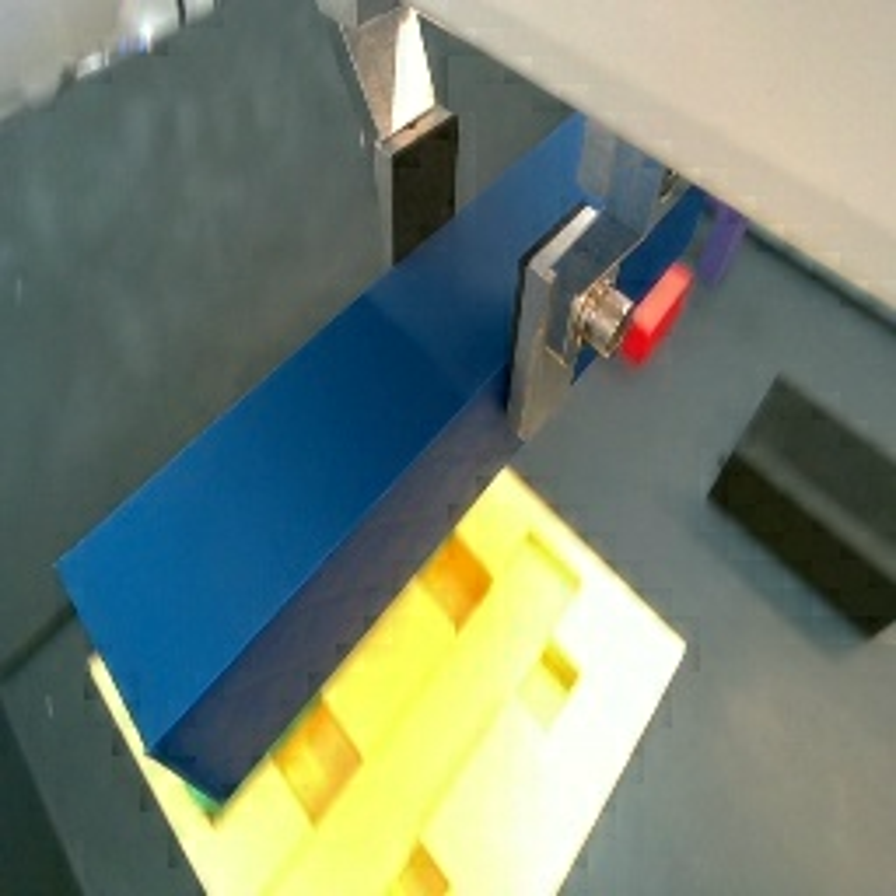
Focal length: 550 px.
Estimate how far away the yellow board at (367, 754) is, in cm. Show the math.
True size ≈ 25.8 cm
Edges: (183, 838), (661, 622)
Size in the image = √((661 − 183)² + (838 − 622)²) = 525 px
Distance from the camera = focal length × true size ÷ size in the image = 550 × 25.8 ÷ 525 = 27.0 cm
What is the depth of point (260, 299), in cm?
41.4
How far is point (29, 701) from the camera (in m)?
0.335
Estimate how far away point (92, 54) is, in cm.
71.2
